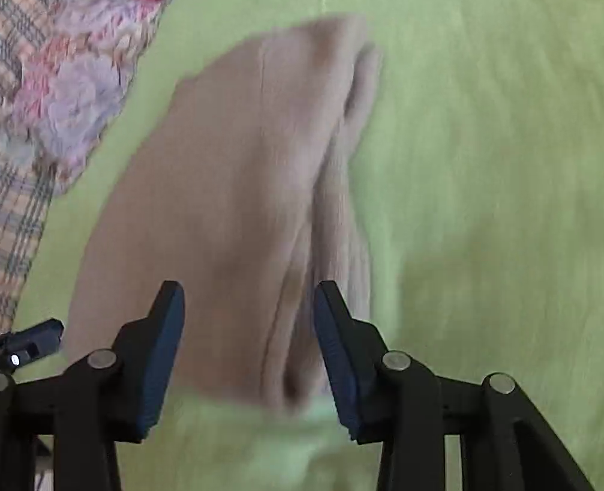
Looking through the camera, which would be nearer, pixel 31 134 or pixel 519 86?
pixel 519 86

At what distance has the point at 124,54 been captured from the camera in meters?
0.544

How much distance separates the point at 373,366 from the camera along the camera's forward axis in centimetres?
8.5

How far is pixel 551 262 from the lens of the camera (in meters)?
0.143

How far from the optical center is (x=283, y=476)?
0.161 m

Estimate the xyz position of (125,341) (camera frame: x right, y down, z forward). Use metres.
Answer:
(-0.044, 0.026, 0.085)

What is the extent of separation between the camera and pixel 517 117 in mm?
167

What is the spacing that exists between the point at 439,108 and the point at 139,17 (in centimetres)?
60.2

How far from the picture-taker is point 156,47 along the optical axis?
0.522 m

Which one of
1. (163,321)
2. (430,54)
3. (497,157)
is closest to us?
(163,321)

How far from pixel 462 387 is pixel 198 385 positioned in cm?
14.8

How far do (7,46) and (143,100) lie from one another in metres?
0.348

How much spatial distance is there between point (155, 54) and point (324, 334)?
588 millimetres

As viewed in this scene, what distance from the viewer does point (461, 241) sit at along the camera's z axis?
166 millimetres

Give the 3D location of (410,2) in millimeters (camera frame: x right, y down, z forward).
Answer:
(97, -192, 245)

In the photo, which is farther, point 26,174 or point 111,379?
point 26,174

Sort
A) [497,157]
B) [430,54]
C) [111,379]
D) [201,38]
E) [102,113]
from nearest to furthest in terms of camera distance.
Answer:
[111,379]
[497,157]
[430,54]
[201,38]
[102,113]

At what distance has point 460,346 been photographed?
15.3cm

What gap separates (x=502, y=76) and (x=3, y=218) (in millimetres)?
706

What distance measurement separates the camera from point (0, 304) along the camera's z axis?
1.470ft

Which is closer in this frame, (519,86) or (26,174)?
(519,86)

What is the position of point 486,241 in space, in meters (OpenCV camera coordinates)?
(0.088, 0.000, 0.161)

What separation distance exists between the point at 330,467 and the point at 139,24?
704mm
